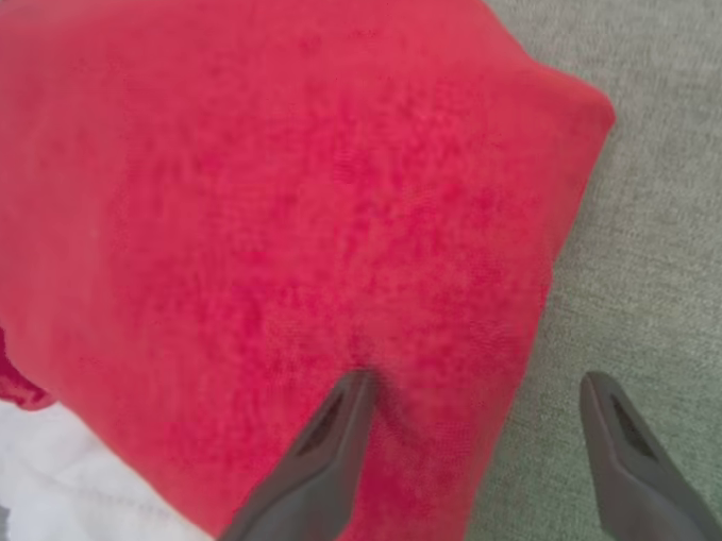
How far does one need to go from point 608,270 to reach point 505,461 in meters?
0.06

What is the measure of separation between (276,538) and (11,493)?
0.456 ft

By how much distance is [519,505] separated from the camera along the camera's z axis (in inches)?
5.04

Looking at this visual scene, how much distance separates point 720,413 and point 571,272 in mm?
49

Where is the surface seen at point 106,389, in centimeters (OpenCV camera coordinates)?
(-6.0, 2.9, 13.9)

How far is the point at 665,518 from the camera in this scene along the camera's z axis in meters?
0.07

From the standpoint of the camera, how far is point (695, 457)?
0.357ft

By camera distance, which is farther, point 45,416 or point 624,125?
point 45,416

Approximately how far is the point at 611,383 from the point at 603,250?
0.04m

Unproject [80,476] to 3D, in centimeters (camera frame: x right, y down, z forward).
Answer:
(-7.7, 5.8, 15.9)

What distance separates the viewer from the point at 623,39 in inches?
5.32

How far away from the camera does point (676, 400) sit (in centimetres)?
11.3

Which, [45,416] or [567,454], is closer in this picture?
[567,454]

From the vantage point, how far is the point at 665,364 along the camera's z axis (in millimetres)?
115

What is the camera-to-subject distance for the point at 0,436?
0.585ft

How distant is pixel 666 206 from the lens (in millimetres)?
121

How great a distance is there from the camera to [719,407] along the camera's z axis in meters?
0.11

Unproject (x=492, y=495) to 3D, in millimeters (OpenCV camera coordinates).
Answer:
(34, 59, 131)
